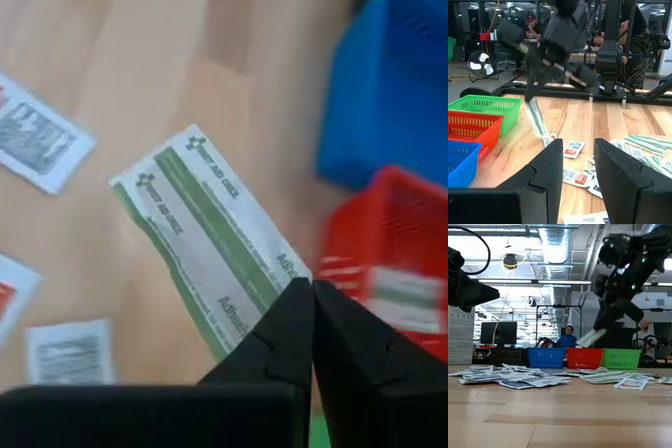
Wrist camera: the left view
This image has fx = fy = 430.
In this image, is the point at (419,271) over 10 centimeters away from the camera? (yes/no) Yes
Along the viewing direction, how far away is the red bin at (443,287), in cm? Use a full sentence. Measured from the camera, the red bin at (443,287) is 26.6 centimeters away.
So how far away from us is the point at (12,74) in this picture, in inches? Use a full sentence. Looking through the camera, the point at (12,74) is about 7.5 inches away.
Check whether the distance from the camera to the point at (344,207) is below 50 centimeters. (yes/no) Yes
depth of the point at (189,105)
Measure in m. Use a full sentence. In camera coordinates, the point at (189,105) has a depth of 0.221 meters.
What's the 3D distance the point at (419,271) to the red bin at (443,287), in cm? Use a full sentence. Taking depth into account, the point at (419,271) and the red bin at (443,287) are 2.3 centimeters apart.
